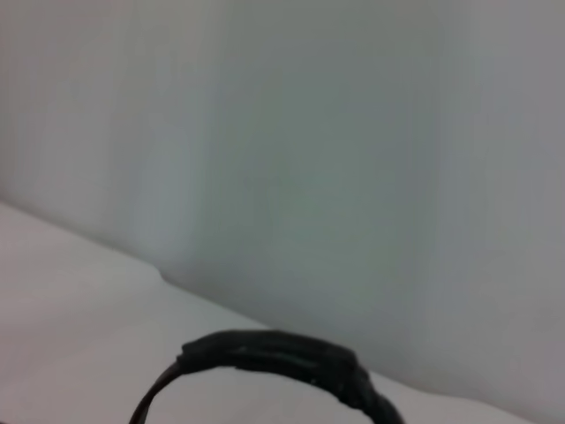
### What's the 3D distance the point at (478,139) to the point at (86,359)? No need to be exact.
37 cm

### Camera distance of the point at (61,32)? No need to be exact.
75 cm

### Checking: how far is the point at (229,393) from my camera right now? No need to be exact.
42 cm

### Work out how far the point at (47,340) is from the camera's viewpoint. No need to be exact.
48 cm

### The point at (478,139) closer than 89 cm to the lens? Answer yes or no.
yes

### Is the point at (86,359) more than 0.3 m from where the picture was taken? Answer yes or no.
yes

